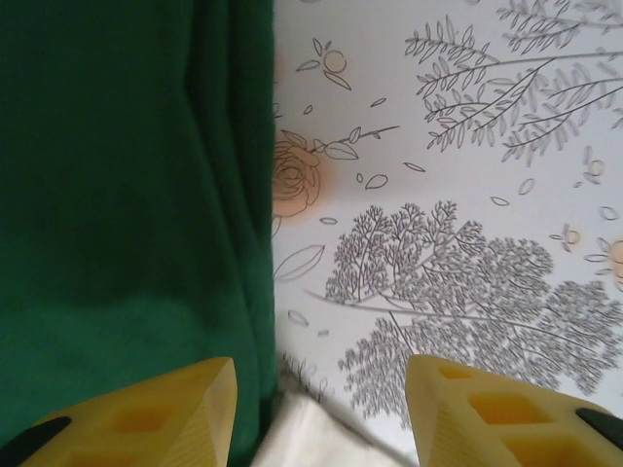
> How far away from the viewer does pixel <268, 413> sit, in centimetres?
13 cm
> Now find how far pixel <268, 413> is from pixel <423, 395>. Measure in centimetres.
7 cm
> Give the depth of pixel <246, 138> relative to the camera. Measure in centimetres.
12 cm
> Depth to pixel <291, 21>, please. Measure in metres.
0.13 m
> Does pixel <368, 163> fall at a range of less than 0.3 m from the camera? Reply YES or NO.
YES
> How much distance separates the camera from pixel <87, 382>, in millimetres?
113 mm
